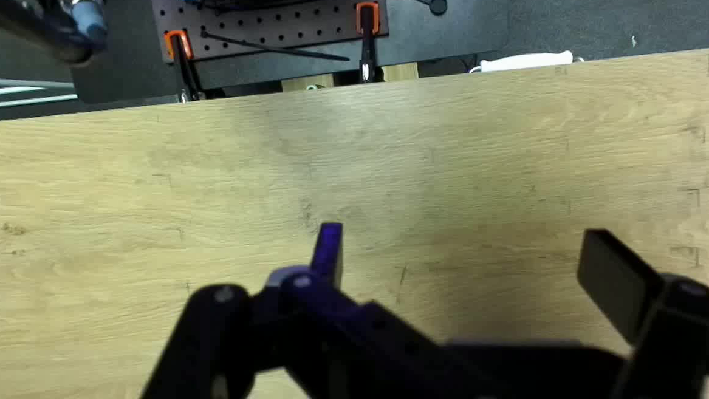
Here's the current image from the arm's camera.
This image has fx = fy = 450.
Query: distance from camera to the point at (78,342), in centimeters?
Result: 53.2 cm.
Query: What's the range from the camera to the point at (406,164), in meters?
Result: 0.452 m.
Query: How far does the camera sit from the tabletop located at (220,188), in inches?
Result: 18.7 in.
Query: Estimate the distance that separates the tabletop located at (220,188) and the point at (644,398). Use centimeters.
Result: 45.0 cm.
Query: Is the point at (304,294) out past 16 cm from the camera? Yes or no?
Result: No.
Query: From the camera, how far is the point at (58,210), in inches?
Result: 19.6 in.
